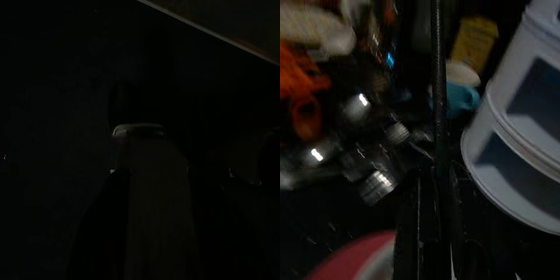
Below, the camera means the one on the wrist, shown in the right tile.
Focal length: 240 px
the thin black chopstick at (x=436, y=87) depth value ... 0.103 meters
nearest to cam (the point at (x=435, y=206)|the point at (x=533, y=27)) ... The point at (x=435, y=206)
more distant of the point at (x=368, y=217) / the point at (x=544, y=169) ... The point at (x=368, y=217)
